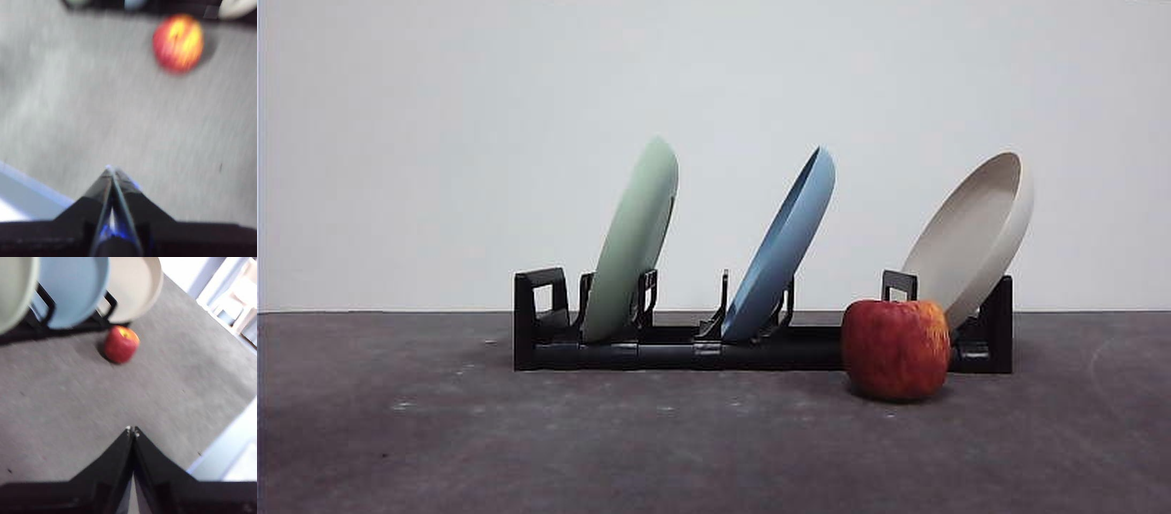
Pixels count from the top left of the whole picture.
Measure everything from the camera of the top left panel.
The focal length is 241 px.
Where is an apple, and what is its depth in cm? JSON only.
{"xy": [179, 43], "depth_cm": 32.9}
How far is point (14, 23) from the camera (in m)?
0.587
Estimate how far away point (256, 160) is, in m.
0.300
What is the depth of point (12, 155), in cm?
43.4
